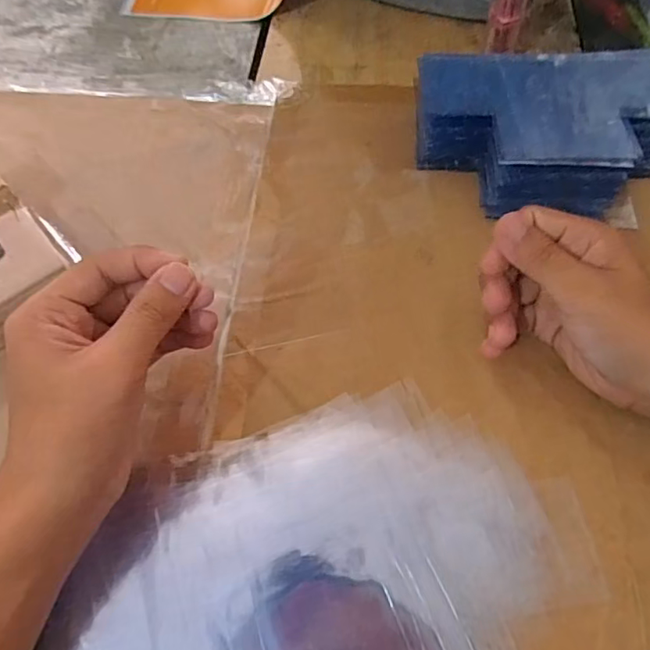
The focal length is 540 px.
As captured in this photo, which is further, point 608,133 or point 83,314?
point 608,133

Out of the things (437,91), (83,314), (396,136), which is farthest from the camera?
(396,136)

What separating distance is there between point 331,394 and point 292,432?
3.2 cm

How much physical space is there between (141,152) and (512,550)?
37.6 cm

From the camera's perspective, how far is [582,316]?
0.866ft

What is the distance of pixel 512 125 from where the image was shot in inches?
13.34

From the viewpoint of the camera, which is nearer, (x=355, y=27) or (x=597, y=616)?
(x=597, y=616)

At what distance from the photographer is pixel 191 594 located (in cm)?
26.9

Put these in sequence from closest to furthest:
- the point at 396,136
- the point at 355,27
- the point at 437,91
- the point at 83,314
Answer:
the point at 83,314
the point at 437,91
the point at 396,136
the point at 355,27

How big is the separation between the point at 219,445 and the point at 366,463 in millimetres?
83

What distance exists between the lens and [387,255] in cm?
36.4

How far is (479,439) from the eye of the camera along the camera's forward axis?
0.305 m

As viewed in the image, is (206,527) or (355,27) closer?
(206,527)

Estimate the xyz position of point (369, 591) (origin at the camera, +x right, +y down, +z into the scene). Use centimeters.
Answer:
(2.3, 13.2, 27.2)

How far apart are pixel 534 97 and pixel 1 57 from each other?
1.550 feet

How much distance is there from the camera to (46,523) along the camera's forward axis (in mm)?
229

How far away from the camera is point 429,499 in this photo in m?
0.290

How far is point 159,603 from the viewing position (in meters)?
0.267

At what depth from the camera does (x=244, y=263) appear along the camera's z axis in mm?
367

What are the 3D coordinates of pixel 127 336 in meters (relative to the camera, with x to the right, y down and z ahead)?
(-0.087, 0.005, 0.245)

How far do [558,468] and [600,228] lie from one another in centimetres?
13.4

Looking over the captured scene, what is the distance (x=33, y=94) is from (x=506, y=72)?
0.388 metres

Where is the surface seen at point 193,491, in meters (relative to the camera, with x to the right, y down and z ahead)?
(-0.069, 0.088, 0.291)
